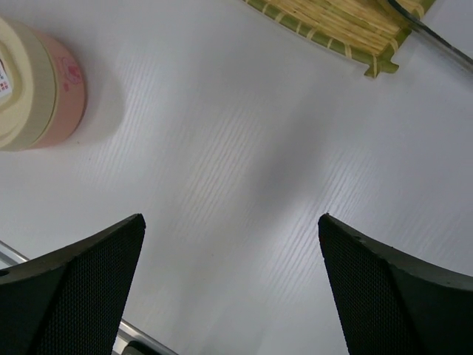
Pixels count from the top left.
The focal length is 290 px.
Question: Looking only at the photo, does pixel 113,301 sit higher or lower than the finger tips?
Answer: lower

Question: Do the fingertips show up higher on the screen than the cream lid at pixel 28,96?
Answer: no

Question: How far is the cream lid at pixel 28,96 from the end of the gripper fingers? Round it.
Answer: 20cm

